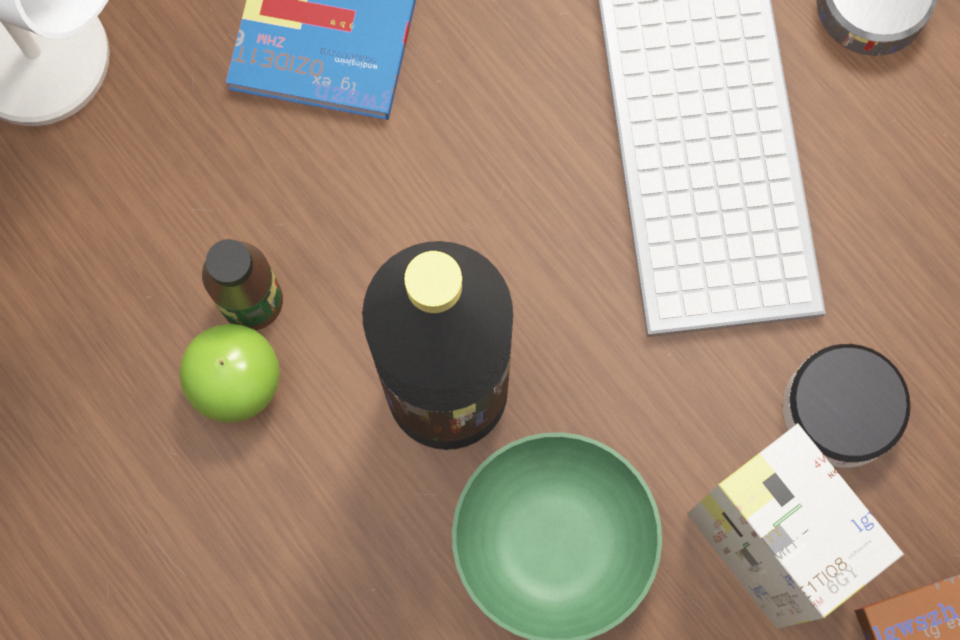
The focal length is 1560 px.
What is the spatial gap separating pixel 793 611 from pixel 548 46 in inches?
18.32

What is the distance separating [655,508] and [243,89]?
0.442 m

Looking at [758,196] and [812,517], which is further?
[758,196]

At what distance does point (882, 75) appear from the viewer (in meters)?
1.187

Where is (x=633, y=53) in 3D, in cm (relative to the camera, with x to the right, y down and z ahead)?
(11.6, -20.1, 117.4)

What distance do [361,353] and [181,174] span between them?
19.5cm

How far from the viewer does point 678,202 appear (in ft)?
3.759

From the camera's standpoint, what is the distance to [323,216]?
1162 mm

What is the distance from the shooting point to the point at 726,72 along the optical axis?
1170mm

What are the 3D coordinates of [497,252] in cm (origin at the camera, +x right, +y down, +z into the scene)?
(1.3, -5.0, 115.5)

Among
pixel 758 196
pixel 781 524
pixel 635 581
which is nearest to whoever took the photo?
pixel 781 524

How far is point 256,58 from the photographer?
1176mm

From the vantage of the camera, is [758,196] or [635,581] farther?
[758,196]

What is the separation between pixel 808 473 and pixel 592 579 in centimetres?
20.5

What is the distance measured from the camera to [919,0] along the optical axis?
1.163 m

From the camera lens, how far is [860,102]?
1.182 m

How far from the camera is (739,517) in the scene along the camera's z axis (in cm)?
96.3

